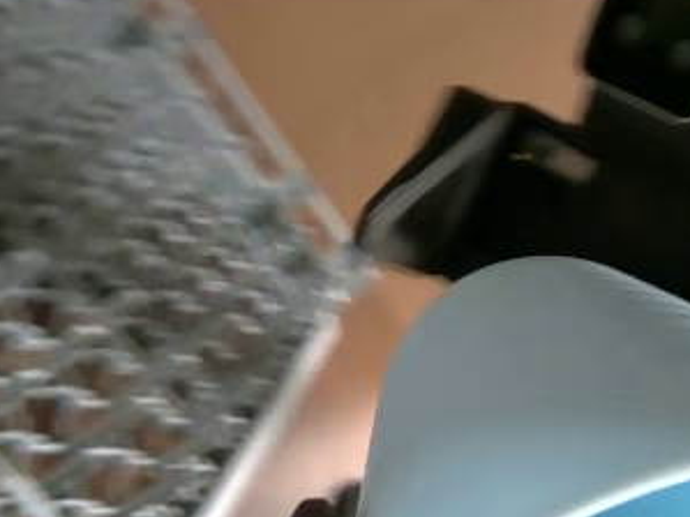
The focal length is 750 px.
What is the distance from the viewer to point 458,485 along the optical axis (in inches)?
2.92

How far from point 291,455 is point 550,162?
1.627ft

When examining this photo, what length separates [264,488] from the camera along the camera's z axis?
0.63 meters

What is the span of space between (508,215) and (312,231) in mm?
537

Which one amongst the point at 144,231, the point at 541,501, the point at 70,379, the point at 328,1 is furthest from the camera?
the point at 328,1

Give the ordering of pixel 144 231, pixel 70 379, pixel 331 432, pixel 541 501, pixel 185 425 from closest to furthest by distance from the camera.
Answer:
pixel 541 501, pixel 70 379, pixel 185 425, pixel 144 231, pixel 331 432

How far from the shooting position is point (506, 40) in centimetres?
88.6

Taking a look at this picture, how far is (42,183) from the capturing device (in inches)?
22.75

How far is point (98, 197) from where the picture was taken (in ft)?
2.04

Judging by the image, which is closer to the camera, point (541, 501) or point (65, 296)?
point (541, 501)

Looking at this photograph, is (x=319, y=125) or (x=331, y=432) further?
(x=319, y=125)

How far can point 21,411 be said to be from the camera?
46.6 centimetres

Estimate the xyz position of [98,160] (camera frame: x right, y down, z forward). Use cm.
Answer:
(-21.2, -8.4, 64.7)

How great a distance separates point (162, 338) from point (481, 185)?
15.97 inches

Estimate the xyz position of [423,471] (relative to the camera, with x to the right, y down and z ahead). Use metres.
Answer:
(0.009, 0.023, 0.081)

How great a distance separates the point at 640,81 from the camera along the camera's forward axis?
8.87 inches

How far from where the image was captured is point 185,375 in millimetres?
598

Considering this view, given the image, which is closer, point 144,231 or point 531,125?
point 531,125

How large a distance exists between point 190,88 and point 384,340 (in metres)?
0.41

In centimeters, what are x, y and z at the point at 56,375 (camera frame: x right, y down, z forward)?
(-19.2, 7.8, 49.9)

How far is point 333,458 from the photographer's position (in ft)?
2.43

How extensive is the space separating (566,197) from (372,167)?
73.8 centimetres

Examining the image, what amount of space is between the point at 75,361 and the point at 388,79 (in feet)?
1.85
